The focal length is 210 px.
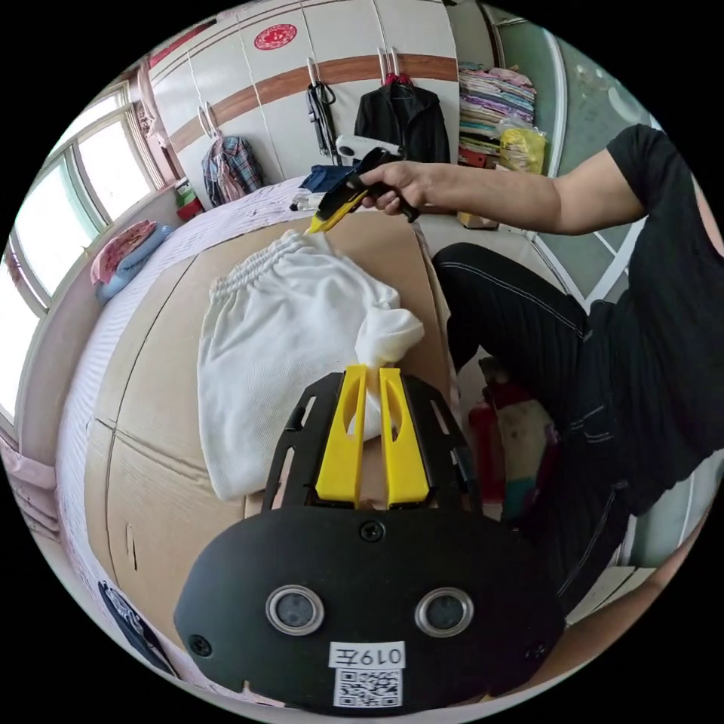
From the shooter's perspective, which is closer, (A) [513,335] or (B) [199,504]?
(B) [199,504]

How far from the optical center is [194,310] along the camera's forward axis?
1.671ft

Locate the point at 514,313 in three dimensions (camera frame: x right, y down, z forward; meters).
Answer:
(0.344, -0.123, 0.408)

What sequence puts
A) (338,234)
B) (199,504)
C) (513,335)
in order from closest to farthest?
1. (199,504)
2. (513,335)
3. (338,234)

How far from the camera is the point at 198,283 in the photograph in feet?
1.934

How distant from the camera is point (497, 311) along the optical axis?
1.414 ft

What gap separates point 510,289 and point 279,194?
1.345 metres

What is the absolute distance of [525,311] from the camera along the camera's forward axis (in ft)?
1.296

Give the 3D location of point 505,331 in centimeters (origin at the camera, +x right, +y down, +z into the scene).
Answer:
(33.1, -8.4, 43.2)

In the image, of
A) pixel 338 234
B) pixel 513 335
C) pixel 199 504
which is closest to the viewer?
pixel 199 504

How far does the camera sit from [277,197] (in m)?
0.964

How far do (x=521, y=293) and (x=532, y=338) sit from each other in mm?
109

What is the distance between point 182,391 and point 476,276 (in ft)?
2.248

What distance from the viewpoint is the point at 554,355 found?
13.74 inches

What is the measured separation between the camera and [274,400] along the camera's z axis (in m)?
0.260

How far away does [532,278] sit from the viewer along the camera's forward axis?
419mm

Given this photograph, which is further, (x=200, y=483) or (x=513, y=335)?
(x=513, y=335)

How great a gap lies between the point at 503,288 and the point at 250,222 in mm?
1115

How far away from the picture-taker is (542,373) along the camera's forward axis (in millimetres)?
377

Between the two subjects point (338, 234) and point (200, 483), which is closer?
point (200, 483)

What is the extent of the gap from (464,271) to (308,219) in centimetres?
58.8

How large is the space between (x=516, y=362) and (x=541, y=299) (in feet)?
0.548

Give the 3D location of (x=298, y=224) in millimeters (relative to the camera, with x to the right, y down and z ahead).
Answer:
(-240, -514, 643)
